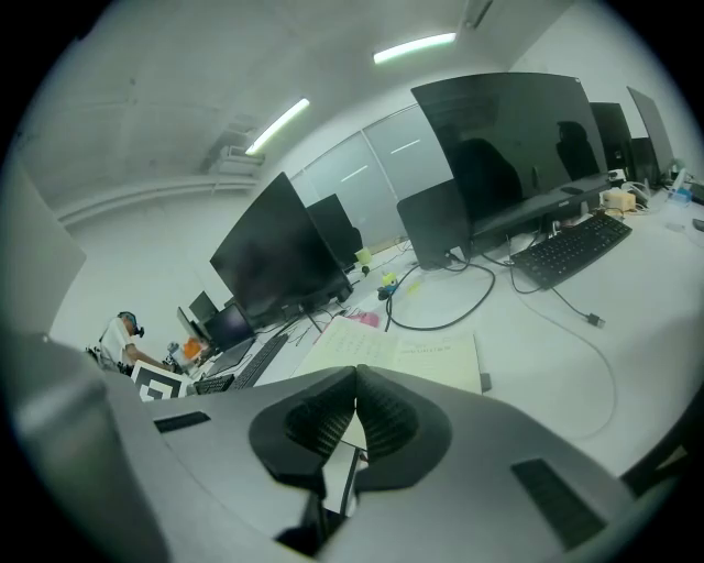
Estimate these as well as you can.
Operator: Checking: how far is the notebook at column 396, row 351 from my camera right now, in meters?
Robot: 0.311
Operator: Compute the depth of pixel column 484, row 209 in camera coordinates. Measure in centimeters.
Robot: 31.3
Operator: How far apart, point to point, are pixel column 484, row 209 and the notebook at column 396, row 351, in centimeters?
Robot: 37.6
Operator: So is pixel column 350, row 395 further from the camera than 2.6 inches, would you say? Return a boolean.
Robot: true
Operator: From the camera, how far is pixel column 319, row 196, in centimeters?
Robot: 308.2
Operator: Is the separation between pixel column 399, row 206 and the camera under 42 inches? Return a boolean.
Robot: true
